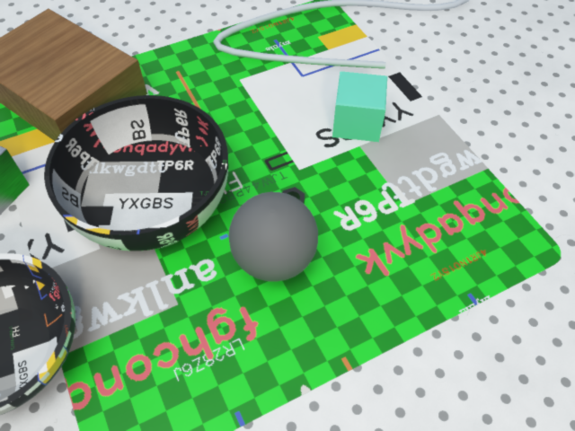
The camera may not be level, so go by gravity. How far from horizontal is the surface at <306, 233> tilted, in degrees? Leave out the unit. 53
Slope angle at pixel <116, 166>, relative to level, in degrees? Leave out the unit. 0
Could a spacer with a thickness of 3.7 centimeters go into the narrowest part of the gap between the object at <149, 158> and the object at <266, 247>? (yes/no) No
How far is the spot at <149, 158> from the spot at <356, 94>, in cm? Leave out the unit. 19.2
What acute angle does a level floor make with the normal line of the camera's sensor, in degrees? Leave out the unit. 56
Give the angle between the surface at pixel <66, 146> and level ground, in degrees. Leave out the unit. 86
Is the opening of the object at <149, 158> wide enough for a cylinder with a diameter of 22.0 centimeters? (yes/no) No
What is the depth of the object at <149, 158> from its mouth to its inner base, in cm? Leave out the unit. 4.1
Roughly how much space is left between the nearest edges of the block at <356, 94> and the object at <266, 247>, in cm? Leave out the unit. 10.6
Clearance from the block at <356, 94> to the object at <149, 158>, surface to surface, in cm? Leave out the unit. 10.1
